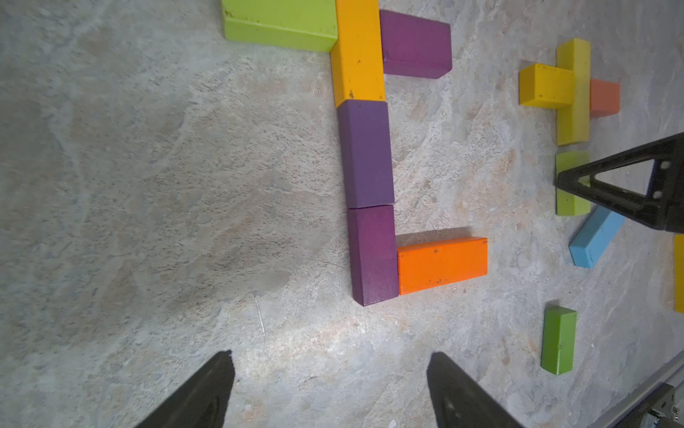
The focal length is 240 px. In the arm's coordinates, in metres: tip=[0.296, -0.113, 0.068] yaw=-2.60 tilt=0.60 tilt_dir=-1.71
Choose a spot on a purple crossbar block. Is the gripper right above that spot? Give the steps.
Purple crossbar block: pixel (362, 116)
Going straight down, the gripper lands at: (297, 311)
Gap right in the picture ~ 0.035 m
Gap up in the picture ~ 0.109 m
Picture right, in the arm's axes = (cos(yaw), sin(yaw)) = (cos(-2.60), sin(-2.60)) = (-0.857, -0.516)
Picture up, in the arm's axes = (-sin(yaw), cos(yaw)) = (0.516, -0.857)
Move = gap right * picture right + gap up * picture up = 0.035 * (-0.857, -0.516) + 0.109 * (0.516, -0.857) = (0.026, -0.111) m
New position = tip + move = (0.296, -0.113) + (0.026, -0.111) = (0.322, -0.224) m
Length of the move = sqrt(0.026**2 + (-0.111)**2) = 0.114 m
Lined up (within 0.02 m)? 0.114 >= 0.02, so no
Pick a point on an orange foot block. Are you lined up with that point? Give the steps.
Orange foot block: pixel (445, 262)
Going straight down, the gripper lands at: (297, 311)
Gap right in the picture ~ 0.106 m
Gap up in the picture ~ 0.023 m
Picture right, in the arm's axes = (cos(yaw), sin(yaw)) = (cos(-2.60), sin(-2.60)) = (-0.857, -0.516)
Picture up, in the arm's axes = (-sin(yaw), cos(yaw)) = (0.516, -0.857)
Move = gap right * picture right + gap up * picture up = 0.106 * (-0.857, -0.516) + 0.023 * (0.516, -0.857) = (-0.079, -0.074) m
New position = tip + move = (0.296, -0.113) + (-0.079, -0.074) = (0.217, -0.187) m
Length of the move = sqrt((-0.079)**2 + (-0.074)**2) = 0.108 m
Lined up (within 0.02 m)? 0.108 >= 0.02, so no
